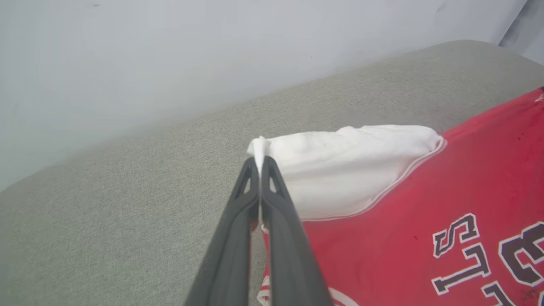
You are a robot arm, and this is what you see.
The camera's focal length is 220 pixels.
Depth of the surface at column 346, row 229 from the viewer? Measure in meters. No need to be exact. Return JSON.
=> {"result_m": 0.23}
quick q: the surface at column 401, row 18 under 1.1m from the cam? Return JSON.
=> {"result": true}
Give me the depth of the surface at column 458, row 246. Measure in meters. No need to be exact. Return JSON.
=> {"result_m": 0.22}
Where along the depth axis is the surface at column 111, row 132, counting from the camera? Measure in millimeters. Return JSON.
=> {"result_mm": 487}
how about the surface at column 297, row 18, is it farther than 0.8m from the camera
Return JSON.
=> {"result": false}
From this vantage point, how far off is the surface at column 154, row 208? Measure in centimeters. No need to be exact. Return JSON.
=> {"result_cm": 27}
